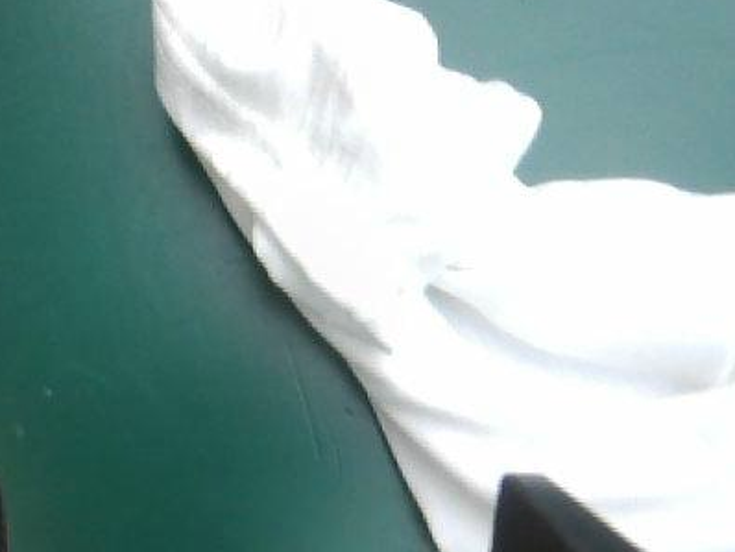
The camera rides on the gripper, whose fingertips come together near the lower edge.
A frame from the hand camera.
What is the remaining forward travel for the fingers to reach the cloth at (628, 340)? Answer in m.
About 0.143 m.
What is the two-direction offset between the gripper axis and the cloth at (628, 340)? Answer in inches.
Go 4.4 in to the right and 1.3 in down.
